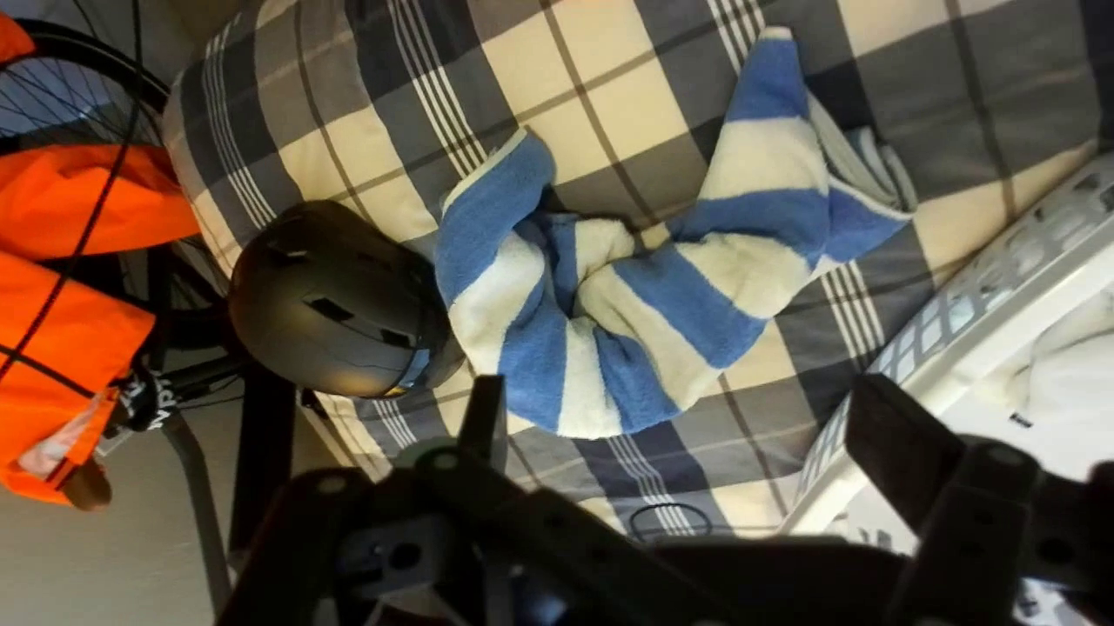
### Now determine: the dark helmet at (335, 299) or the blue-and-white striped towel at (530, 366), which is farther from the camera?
The dark helmet

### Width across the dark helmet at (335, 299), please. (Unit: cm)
About 29.0 cm

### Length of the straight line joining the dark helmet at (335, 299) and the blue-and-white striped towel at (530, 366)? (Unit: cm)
About 26.5 cm

